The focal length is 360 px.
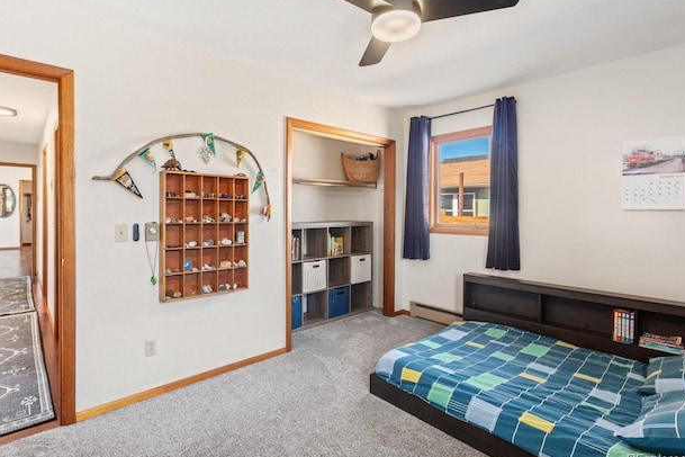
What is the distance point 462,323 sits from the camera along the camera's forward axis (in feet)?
11.1

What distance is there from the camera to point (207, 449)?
1.97m

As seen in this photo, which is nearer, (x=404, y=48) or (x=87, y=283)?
(x=87, y=283)

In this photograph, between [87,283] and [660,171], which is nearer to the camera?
[87,283]

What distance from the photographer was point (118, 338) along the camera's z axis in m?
2.41

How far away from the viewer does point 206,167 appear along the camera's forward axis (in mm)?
2797

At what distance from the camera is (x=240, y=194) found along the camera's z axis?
9.73ft

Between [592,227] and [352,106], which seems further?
[352,106]

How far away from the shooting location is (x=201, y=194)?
2.65m

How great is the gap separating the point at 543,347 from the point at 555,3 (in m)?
2.38

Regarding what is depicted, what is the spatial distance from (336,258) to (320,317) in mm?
749

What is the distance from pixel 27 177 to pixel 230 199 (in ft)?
36.6

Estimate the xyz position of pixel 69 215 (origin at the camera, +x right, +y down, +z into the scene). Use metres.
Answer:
(-1.70, -0.08, 2.21)

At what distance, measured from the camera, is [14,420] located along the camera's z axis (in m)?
2.19

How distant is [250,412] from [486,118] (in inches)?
137

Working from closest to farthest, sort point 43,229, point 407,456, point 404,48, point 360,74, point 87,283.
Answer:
point 407,456
point 87,283
point 404,48
point 360,74
point 43,229

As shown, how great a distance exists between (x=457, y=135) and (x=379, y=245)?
5.44ft

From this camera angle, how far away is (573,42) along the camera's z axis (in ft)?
8.56

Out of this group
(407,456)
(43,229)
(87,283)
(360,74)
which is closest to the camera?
(407,456)

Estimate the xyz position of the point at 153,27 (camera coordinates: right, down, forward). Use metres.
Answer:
(-1.27, -1.35, 2.39)

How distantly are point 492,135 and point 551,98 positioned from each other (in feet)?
1.94

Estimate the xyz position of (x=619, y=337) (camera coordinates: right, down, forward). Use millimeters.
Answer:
(2102, 825, 2738)

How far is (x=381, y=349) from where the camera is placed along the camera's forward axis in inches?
134
